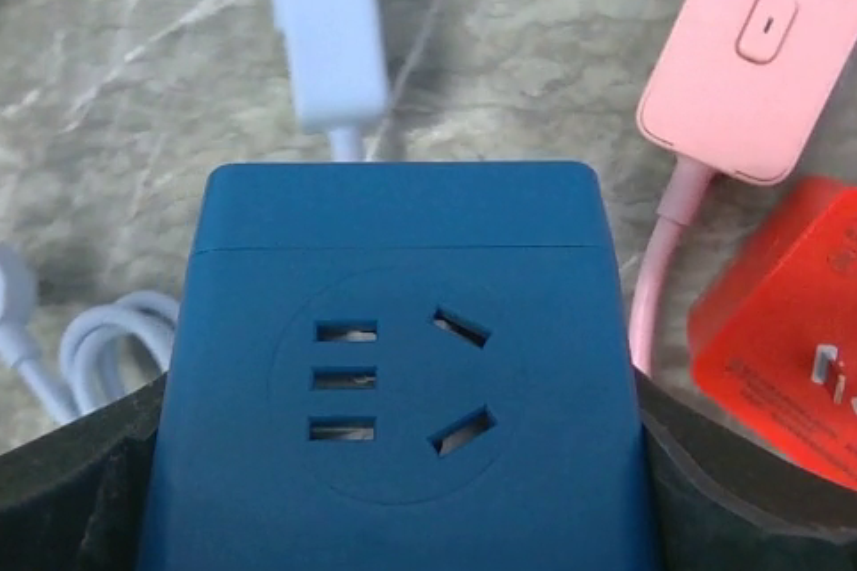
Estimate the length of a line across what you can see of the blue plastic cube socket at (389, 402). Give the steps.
Physical span ~ 5.7 cm
Edge pixels: (166, 404), (636, 401)
Span in the image = sqrt((636 - 166)**2 + (404 - 401)**2) = 470 px
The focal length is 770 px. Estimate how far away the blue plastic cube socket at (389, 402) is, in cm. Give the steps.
Distance from the camera = focal length * physical span / span in the image = 770 * 5.7 / 470 = 9.3 cm
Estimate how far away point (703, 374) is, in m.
0.188
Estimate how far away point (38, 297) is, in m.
0.300
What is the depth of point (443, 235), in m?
0.105
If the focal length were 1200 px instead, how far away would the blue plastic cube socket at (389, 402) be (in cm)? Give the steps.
Distance from the camera = focal length * physical span / span in the image = 1200 * 5.7 / 470 = 14.6 cm
